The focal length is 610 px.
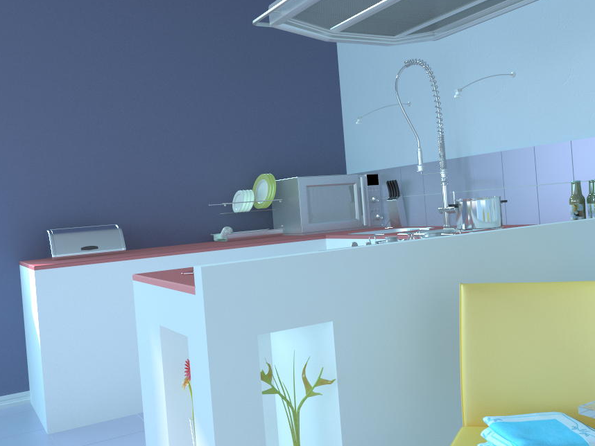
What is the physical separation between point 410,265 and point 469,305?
0.25 m

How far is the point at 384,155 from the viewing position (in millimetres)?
3915

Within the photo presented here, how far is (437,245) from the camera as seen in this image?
5.79 feet

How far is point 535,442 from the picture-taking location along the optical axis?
3.86 feet

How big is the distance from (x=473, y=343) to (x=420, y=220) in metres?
2.22

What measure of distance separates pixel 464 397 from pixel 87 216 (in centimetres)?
252

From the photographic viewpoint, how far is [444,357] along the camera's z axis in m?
1.77

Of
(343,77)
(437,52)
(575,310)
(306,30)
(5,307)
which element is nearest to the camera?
(575,310)

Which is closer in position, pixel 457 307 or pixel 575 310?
pixel 575 310

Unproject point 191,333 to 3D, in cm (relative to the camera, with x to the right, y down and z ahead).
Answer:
(-26, 27, 149)

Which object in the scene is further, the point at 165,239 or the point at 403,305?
the point at 165,239

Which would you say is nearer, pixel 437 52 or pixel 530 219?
pixel 530 219

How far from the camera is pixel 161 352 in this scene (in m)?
1.72

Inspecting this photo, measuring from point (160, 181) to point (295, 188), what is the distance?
31.6 inches

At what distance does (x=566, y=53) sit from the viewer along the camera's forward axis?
2.76 meters

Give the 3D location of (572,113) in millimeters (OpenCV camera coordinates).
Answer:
(1225, -490, 2758)

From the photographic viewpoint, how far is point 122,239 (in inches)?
126

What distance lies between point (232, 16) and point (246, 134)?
2.47 feet

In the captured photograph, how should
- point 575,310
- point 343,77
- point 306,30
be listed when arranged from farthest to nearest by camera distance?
point 343,77 > point 306,30 > point 575,310

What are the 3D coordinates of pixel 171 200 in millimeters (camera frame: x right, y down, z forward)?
(-750, -134, 3646)

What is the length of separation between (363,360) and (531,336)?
1.39 feet

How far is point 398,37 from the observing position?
2438 millimetres

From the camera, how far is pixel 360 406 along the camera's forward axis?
5.31 feet
